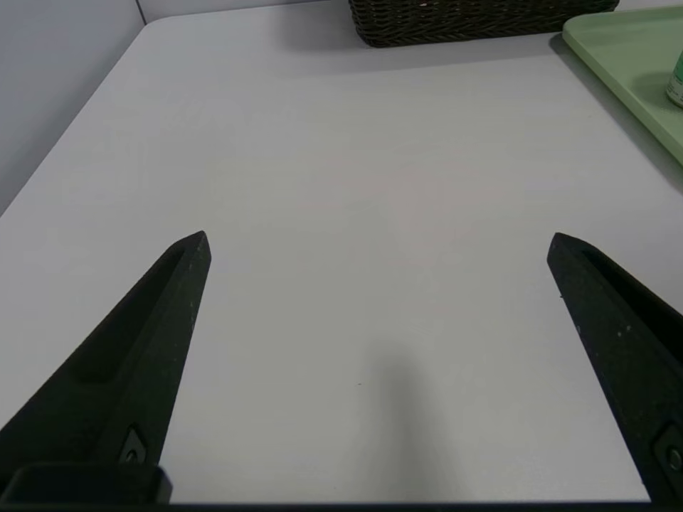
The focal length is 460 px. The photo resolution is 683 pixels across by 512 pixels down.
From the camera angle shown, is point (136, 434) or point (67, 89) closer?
point (136, 434)

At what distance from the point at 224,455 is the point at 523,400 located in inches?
4.65

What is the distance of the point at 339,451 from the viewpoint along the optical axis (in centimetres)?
17.2

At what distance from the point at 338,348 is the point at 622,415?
0.424 ft

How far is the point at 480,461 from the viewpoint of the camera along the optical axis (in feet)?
0.541

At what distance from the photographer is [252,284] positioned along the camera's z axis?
0.236 meters

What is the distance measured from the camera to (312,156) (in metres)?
0.314

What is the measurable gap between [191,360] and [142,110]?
0.266 metres

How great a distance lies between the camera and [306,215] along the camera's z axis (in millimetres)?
271

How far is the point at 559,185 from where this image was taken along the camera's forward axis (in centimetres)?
27.0

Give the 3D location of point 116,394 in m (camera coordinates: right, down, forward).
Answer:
(-0.035, 0.021, 0.070)

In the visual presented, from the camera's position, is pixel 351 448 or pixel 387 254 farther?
pixel 387 254

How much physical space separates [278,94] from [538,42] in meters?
0.240

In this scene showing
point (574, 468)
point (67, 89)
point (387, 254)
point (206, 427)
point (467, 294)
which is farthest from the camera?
point (67, 89)

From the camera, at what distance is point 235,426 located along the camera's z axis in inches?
7.18

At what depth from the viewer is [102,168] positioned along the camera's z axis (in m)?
0.328

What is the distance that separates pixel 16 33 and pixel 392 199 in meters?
0.323

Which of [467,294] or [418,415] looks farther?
[467,294]

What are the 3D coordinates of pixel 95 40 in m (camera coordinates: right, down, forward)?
(-0.245, -0.214, 0.453)

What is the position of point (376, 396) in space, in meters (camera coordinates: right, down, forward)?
(0.014, 0.057, 0.186)

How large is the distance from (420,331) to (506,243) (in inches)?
2.88

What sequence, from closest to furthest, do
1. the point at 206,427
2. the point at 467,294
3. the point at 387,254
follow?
1. the point at 206,427
2. the point at 467,294
3. the point at 387,254

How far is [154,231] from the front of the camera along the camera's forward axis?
273mm
